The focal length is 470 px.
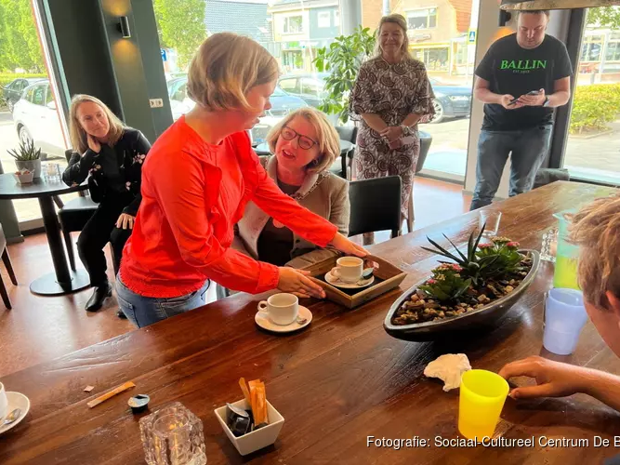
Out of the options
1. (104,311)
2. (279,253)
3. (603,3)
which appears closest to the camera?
(603,3)

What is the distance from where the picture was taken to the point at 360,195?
2283mm

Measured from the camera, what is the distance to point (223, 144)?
1381 mm

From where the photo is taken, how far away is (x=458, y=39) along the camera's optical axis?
5.06m

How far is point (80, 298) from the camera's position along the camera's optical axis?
10.4 feet

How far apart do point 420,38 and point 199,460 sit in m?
5.59

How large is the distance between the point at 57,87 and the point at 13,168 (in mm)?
859

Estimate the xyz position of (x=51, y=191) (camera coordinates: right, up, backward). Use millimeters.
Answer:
(-1599, 256, -2912)

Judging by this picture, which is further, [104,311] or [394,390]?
[104,311]

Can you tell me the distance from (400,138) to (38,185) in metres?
2.41

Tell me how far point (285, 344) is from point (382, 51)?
2538 millimetres

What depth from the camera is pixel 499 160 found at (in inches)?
132

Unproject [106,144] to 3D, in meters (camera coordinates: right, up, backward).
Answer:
(-1.26, 0.54, -2.91)

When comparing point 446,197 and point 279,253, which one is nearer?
point 279,253

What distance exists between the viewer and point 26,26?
4151 millimetres

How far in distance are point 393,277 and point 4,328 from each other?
2.53 meters

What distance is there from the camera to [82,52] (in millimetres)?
4229

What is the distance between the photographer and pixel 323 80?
597cm

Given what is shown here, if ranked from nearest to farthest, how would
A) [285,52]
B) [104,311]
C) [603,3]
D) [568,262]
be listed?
[603,3] < [568,262] < [104,311] < [285,52]

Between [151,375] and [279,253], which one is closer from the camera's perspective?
[151,375]

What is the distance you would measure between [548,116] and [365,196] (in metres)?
1.77

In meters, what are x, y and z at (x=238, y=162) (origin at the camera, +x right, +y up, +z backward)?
(-0.23, 0.22, -1.49)

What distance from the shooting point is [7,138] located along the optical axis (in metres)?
4.20
